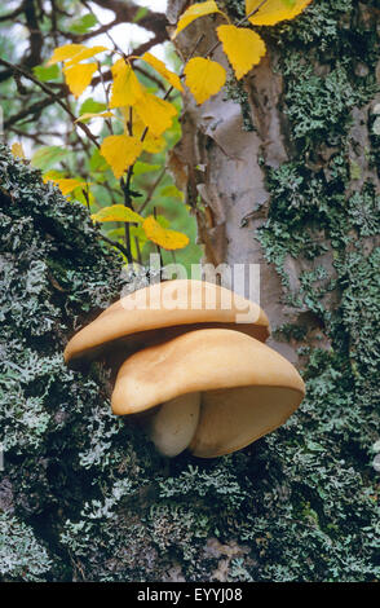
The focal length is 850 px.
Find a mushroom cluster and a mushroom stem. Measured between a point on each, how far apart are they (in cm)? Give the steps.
Mushroom cluster: pixel (191, 368), depth ≈ 51.2 cm
Mushroom stem: pixel (175, 424), depth ≈ 55.2 cm
Difference across the image ≈ 4.2 cm
Depth difference = 55.2 - 51.2 = 4.0 cm
Total distance = √(difference across the image² + depth difference²) = √(4.2² + 4.0²) = 5.8 cm
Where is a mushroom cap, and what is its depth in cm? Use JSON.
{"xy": [168, 316], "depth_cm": 53.8}
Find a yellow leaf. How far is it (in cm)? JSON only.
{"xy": [242, 48], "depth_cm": 67.1}
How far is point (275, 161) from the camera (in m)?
0.720
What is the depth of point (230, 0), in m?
0.727
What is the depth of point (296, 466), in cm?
59.4
